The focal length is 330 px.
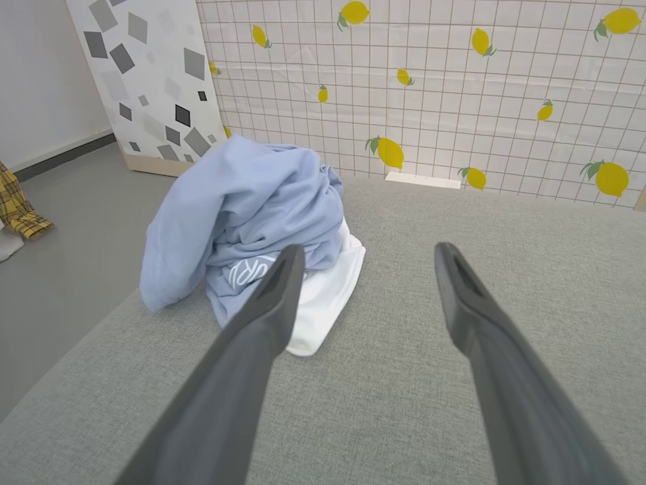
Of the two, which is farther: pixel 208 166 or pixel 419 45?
pixel 419 45

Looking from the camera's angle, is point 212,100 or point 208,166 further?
point 212,100

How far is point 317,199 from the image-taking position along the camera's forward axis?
26.7 cm

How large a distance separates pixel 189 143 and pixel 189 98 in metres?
0.175

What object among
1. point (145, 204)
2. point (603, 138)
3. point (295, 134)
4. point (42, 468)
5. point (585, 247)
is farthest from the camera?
point (145, 204)

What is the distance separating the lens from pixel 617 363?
0.688ft

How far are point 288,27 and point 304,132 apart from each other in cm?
28.3

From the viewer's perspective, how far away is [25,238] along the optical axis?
1.094m

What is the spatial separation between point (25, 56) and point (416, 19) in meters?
1.555

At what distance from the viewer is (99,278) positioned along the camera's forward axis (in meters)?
0.943

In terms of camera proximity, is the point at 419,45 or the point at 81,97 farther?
the point at 81,97

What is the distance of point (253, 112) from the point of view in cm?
104.8

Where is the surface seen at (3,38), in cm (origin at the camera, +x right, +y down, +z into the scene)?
(-122.3, -78.0, 125.6)

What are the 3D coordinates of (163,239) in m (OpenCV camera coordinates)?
(-0.125, -0.003, 0.270)

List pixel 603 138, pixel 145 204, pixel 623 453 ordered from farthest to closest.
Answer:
pixel 145 204
pixel 603 138
pixel 623 453

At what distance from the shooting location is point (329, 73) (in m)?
0.884

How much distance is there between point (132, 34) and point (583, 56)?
4.131ft

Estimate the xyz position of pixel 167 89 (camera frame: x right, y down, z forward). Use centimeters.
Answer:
(-51.6, -51.0, 110.9)

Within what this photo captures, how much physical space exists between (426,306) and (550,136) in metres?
0.759

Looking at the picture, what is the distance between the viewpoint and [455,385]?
0.215m

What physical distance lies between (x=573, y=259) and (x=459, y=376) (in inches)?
7.38

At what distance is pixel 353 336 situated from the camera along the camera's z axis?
25.6 cm

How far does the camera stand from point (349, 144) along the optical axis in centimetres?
98.6
